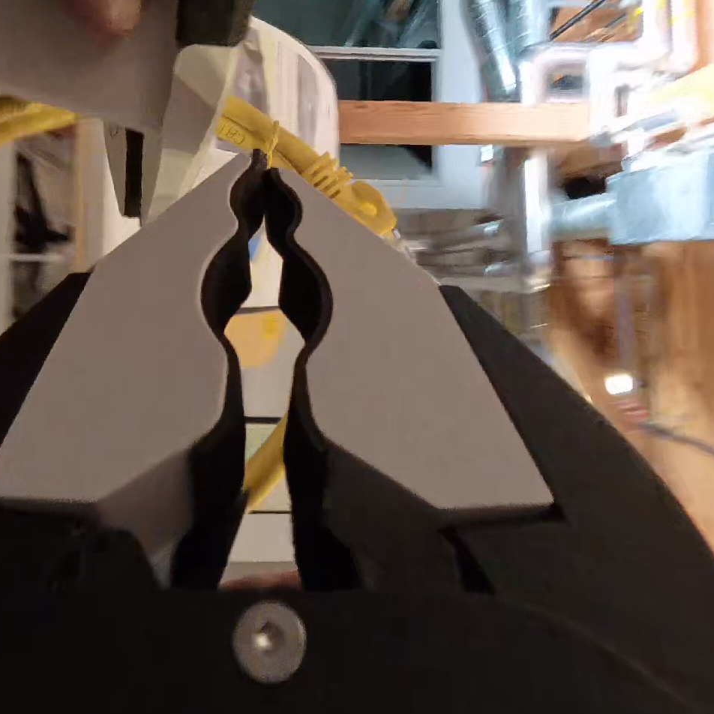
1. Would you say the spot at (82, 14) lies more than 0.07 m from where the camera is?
Yes
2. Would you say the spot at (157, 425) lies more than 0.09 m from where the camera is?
No
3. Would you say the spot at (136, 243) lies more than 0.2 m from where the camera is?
No
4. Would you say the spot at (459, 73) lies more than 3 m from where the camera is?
Yes
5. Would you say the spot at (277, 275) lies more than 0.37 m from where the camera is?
Yes
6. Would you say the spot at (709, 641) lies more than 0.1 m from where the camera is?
No
